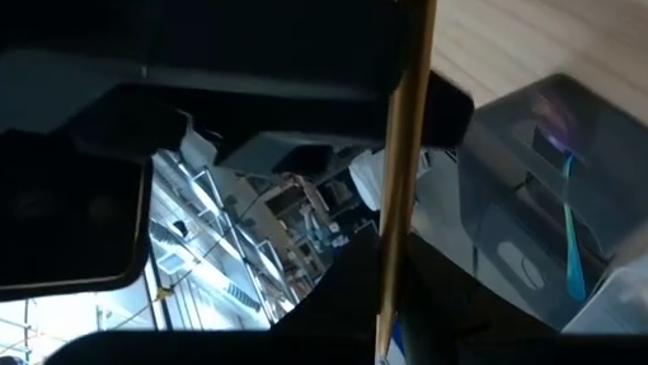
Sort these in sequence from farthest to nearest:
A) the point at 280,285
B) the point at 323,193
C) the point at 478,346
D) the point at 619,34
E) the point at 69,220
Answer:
the point at 280,285, the point at 323,193, the point at 619,34, the point at 69,220, the point at 478,346

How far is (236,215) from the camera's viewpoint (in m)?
4.797

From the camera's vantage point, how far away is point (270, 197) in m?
4.738

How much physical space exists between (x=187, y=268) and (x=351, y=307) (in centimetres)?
489.6

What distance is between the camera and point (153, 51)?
6.2 centimetres

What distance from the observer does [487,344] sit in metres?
0.051

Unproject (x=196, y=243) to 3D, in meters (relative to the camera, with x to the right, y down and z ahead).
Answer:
(-1.446, 0.697, 4.818)

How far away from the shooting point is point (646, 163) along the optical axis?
233mm

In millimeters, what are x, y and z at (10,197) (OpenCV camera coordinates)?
(-83, 4, 115)

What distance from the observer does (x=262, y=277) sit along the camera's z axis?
4.866m

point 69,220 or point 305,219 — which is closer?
point 69,220

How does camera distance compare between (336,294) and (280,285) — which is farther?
(280,285)

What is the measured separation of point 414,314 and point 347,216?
14.036ft

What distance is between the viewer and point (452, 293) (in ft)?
0.226

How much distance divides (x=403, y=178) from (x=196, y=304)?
4.952 meters

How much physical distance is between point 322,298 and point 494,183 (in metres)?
0.396

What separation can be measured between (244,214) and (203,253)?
2.116ft

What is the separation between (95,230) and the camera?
13.6 cm

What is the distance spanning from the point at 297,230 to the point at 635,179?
4.557 meters

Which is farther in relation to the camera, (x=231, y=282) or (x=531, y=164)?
(x=231, y=282)

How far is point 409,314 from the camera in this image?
0.276 ft

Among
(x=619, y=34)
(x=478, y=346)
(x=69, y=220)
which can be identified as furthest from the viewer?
(x=619, y=34)

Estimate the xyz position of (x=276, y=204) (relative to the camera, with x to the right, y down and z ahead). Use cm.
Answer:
(-52.8, 24.5, 471.6)
